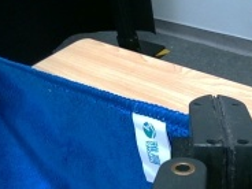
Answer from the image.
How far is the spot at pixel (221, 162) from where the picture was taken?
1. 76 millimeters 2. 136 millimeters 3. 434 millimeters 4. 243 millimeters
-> 1
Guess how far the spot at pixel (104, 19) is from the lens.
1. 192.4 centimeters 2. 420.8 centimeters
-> 1
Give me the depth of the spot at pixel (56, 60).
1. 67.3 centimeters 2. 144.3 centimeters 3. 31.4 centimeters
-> 1
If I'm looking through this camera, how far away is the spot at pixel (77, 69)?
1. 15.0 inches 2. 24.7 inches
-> 2
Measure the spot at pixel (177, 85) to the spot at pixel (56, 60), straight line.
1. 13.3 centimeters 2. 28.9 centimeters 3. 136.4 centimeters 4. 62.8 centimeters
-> 2
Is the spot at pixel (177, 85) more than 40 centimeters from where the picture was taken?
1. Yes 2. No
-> 1
